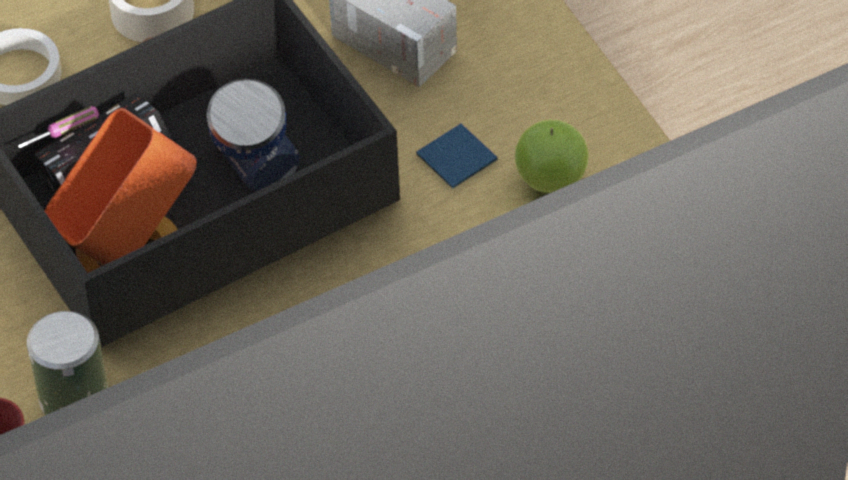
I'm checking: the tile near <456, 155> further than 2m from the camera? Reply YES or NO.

YES

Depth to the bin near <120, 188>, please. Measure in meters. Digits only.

3.35

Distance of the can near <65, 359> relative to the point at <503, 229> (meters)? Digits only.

0.62

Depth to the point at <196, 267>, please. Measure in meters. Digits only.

3.41

